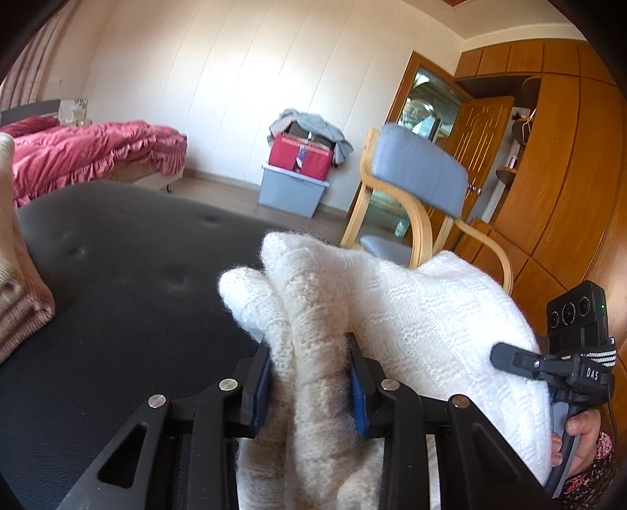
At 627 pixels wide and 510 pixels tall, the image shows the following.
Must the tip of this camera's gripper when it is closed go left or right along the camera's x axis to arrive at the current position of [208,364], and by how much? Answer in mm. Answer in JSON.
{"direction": "left", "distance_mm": 69}

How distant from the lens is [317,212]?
239.3 cm

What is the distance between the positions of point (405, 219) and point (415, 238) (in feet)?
9.241

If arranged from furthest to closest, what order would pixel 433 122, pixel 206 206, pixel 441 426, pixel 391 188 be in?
pixel 433 122 → pixel 391 188 → pixel 206 206 → pixel 441 426

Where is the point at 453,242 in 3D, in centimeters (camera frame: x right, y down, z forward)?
(123.7, -26.2, 177.3)

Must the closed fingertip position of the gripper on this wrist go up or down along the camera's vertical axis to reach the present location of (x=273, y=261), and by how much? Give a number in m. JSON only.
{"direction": "up", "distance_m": 0.041}

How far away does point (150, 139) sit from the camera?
0.979m

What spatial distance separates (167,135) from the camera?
1.208 metres

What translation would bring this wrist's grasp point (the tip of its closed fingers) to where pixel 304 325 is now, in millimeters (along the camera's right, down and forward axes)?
(-1, -12, -28)

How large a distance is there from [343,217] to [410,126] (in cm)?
141.1

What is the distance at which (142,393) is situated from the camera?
0.357 ft

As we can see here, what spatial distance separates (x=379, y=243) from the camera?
0.783m

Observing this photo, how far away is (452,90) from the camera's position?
177.1 cm

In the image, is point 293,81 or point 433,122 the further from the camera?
point 433,122

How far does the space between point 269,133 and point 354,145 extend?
86.2cm

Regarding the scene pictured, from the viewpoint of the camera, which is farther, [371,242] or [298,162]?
[298,162]

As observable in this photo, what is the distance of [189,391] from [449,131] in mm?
3356

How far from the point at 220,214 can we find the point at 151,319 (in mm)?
227

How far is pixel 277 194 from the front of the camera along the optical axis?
79.83 inches

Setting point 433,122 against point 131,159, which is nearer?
point 131,159

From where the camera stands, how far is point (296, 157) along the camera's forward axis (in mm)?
1823

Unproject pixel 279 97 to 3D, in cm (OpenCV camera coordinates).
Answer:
(-27.9, -169.6, 186.4)

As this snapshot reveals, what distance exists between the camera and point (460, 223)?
85.5 cm

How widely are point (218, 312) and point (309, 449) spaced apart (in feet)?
0.470

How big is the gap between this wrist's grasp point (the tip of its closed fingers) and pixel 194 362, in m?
0.084

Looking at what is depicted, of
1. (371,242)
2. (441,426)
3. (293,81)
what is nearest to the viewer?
(441,426)

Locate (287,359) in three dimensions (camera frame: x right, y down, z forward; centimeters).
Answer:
(-0.9, 3.7, 9.7)
